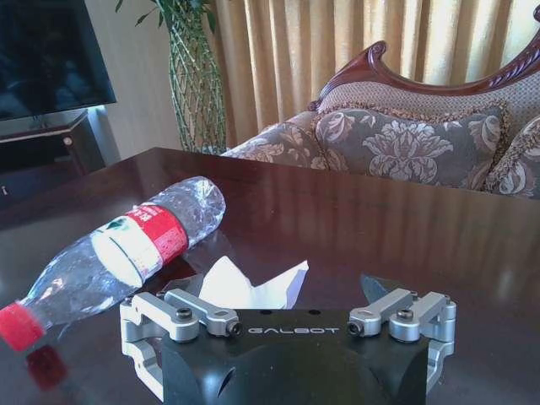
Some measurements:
(1) In the actual world, the screen at pixel [51, 68] is how far from point [436, 21]?
(a) 7.0 ft
(b) 1.7 ft
(c) 0.8 ft
(d) 3.5 ft
Solution: (a) 7.0 ft
(2) Using depth, how far is point [65, 85] from point [468, 20]?
(a) 14.4 ft
(b) 7.4 ft
Solution: (b) 7.4 ft
(3) Point [133, 55] is it farther from camera than the screen at pixel [51, 68]?
(a) No
(b) Yes
Solution: (b) Yes
(4) quick q: point [99, 78] under 3 ft from the cam?
(a) No
(b) Yes
Solution: (a) No
(5) What is the true 3D distance from point [294, 109] to point [99, 78]?
(a) 7.0 ft
(b) 11.5 ft
(c) 2.6 ft
(d) 4.2 ft
Solution: (d) 4.2 ft
(6) Where along the depth axis is point [294, 109], counting from the camera?
(a) 65.7 ft
(b) 15.8 ft
(c) 7.8 ft
(d) 32.3 ft
Solution: (c) 7.8 ft
